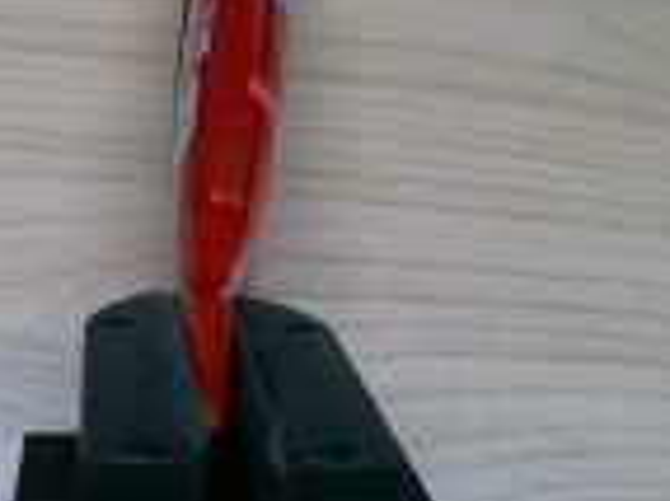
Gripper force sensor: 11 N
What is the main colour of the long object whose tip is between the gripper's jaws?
Red

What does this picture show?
A dark gripper has the tapered end of a long, shiny red object between its jaws, above a pale surface with wood grain.

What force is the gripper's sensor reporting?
The gripper's sensor is reporting a force of 11 N.

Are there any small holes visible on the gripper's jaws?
Yes, small dark holes can be seen on the jaws.

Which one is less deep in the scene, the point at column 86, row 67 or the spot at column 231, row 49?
spot at column 231, row 49

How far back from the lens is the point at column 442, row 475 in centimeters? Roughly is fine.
12

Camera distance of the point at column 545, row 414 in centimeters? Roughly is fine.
13

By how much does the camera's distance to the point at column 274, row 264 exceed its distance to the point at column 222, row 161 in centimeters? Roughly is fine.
3

